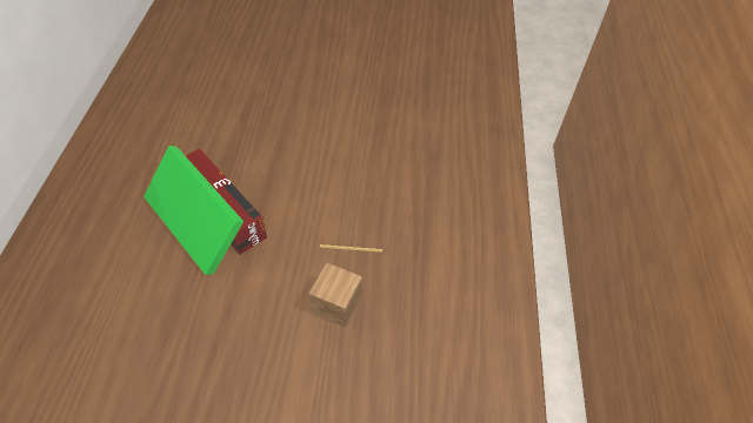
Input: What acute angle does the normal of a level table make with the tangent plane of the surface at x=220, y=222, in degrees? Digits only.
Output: 42
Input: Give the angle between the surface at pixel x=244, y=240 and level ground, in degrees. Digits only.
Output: 90
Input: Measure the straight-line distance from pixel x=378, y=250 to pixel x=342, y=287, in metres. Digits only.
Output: 0.086
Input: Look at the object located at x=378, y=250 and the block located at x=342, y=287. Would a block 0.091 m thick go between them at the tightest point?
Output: no
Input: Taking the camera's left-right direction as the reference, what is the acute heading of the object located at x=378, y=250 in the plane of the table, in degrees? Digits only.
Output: 4
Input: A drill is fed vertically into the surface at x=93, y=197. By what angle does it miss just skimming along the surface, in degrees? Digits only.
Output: 90
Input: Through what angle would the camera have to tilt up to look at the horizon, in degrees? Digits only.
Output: 52
